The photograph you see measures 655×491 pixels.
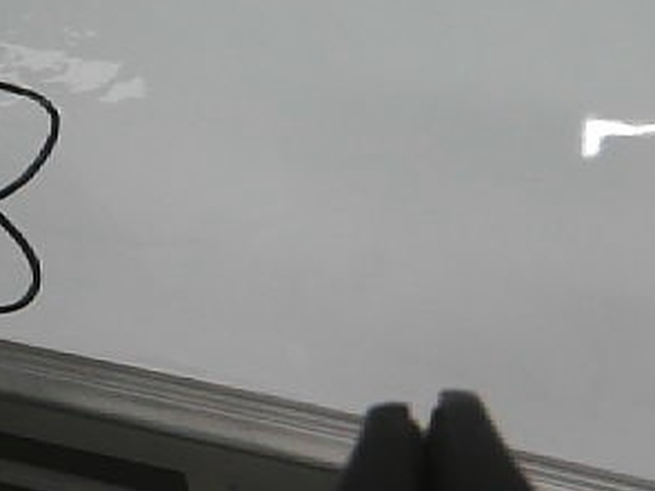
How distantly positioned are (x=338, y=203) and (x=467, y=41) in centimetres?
6.9

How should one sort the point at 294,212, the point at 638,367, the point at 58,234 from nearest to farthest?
the point at 638,367, the point at 294,212, the point at 58,234

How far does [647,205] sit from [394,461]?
252 millimetres

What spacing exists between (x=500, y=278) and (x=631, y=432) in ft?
0.207

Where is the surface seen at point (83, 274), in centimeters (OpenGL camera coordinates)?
(-8.5, -1.0, -39.5)

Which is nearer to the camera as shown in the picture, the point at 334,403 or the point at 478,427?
the point at 478,427

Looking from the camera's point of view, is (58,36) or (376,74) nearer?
(376,74)

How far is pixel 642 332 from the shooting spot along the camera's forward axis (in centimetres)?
33.5

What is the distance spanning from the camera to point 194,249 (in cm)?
38.0

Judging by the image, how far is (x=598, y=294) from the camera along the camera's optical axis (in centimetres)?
33.8

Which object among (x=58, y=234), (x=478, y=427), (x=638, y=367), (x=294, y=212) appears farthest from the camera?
(x=58, y=234)

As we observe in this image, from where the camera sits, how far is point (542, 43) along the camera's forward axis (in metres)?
0.334

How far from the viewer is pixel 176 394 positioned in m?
0.386

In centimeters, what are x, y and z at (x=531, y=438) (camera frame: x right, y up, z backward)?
(6.6, -6.2, -35.1)

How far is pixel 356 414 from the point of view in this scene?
368 mm

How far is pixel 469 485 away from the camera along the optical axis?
0.308ft

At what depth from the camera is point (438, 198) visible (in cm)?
35.1

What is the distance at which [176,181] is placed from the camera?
1.247ft

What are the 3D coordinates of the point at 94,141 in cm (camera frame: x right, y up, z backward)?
(-8.1, 3.7, -38.8)

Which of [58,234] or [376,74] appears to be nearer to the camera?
[376,74]

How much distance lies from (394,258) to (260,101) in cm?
7.0

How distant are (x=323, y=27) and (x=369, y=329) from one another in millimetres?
101

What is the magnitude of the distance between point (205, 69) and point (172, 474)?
187mm
